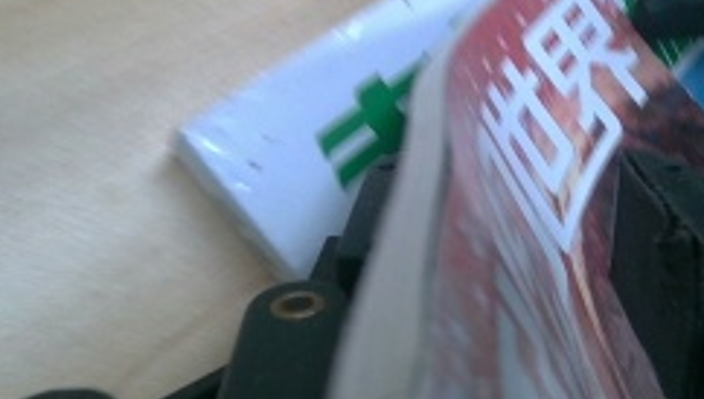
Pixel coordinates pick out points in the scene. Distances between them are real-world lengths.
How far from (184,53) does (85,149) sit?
0.100 ft

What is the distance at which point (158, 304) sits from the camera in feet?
0.445

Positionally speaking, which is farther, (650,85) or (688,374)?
(650,85)

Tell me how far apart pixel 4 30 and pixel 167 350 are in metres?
0.071

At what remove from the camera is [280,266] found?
135mm

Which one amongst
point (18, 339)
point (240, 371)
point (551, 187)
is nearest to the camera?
point (240, 371)

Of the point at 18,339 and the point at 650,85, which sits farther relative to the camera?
the point at 650,85

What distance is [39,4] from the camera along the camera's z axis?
0.141m

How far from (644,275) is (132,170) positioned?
0.340 ft

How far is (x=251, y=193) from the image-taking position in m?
0.130

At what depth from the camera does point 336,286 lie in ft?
0.249

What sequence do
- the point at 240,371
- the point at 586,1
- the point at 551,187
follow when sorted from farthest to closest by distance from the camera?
the point at 586,1 → the point at 551,187 → the point at 240,371

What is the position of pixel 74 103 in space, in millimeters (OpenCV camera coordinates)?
(-56, -20, 139)

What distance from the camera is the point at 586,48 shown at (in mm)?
173

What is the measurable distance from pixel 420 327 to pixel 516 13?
0.396 ft

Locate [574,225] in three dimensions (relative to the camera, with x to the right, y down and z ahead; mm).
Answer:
(55, 7, 151)

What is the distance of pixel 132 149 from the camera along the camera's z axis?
0.141m

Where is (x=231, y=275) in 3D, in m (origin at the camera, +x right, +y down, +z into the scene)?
(-0.025, 0.016, 0.143)

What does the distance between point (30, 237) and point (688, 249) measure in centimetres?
11.6

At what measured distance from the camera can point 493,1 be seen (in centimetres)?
16.0

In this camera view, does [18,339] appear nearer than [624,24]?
Yes

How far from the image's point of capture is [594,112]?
0.168m
